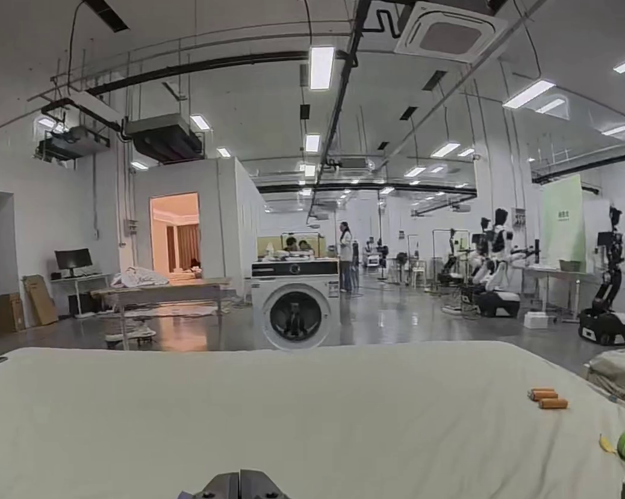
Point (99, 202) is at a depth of 6.26 m.
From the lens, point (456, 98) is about 7.51 m away.
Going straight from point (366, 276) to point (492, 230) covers 3.82 m.
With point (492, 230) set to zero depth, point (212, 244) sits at 2.19 m.
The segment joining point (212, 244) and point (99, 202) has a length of 2.64 m.
